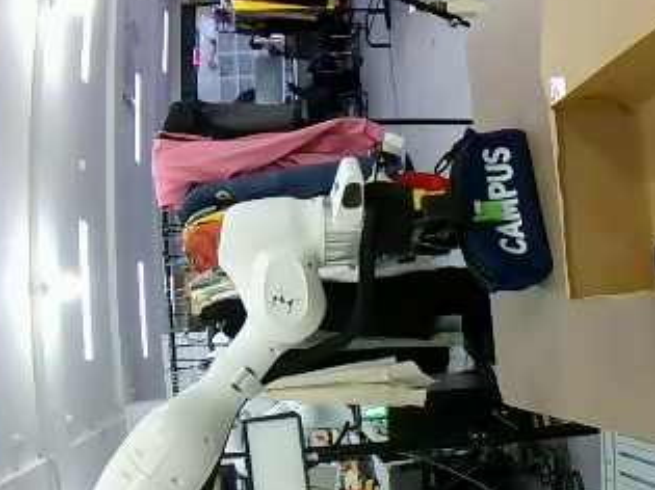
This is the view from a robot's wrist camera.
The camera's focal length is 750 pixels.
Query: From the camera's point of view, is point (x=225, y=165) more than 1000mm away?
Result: Yes.
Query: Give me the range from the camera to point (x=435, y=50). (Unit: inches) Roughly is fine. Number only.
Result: 174
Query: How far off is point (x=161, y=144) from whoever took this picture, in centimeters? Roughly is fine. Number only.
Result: 224
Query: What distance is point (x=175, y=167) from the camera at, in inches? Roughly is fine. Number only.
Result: 87
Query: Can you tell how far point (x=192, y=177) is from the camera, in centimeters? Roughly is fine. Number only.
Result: 222
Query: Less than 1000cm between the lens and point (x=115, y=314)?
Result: Yes.
